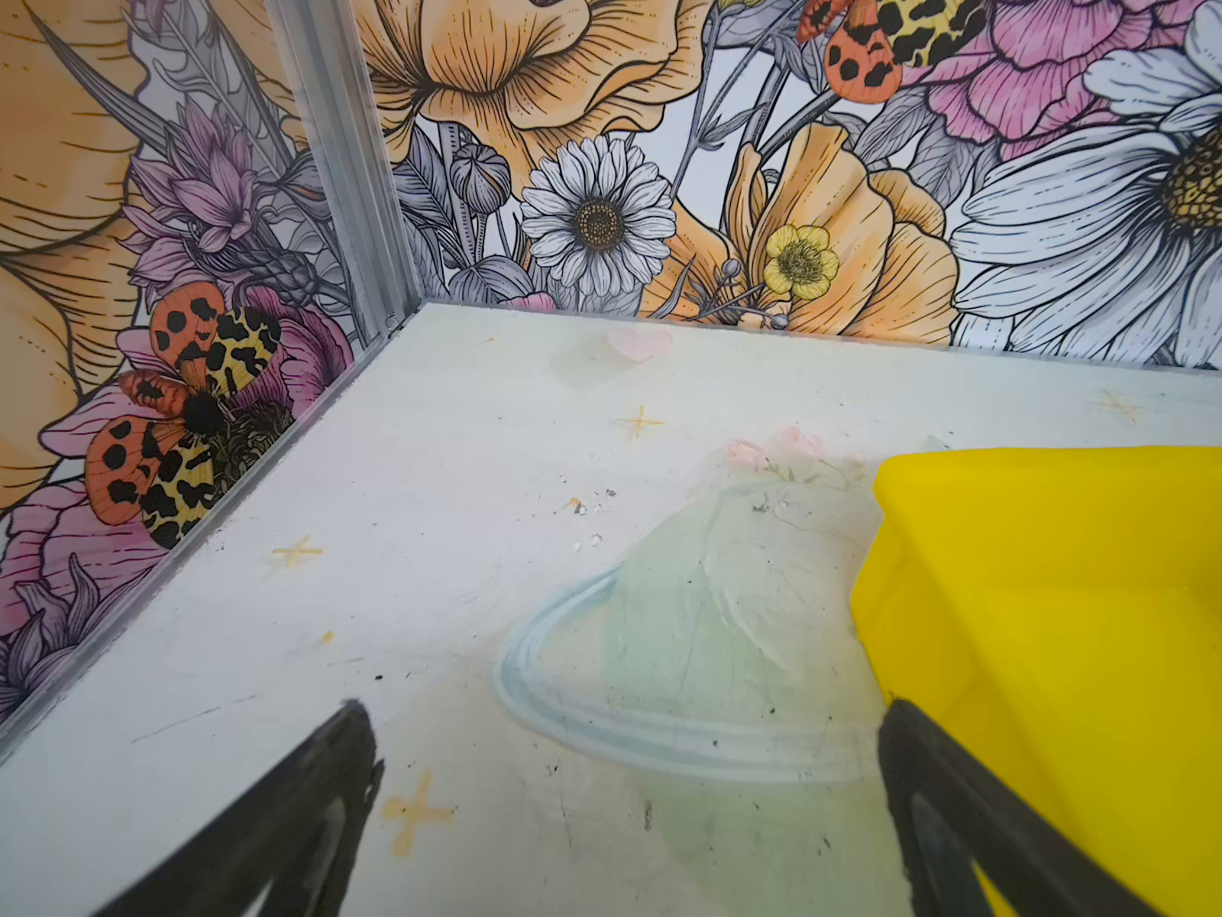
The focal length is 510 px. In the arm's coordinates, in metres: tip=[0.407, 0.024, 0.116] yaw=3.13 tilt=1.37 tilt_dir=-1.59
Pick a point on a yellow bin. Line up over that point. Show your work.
Yellow bin: at (1118, 609)
Going straight down, the gripper lands at: (621, 908)
Offset right in the picture ≈ 0.230 m
Offset up in the picture ≈ 0.098 m
Picture right, in the arm's axes = (cos(yaw), sin(yaw)) = (cos(3.13), sin(3.13)) = (-1.000, 0.012)
Picture up, in the arm's axes = (-sin(yaw), cos(yaw)) = (-0.012, -1.000)
Move = offset right × picture right + offset up × picture up = 0.230 × (-1.000, 0.012) + 0.098 × (-0.012, -1.000) = (-0.231, -0.095) m
Target = tip + move = (0.407, 0.024) + (-0.231, -0.095) = (0.176, -0.071) m
Distance to move = √((-0.231)² + (-0.095)²) = 0.250 m
Already lined up (within 0.02 m)? 0.250 ≥ 0.02, so no
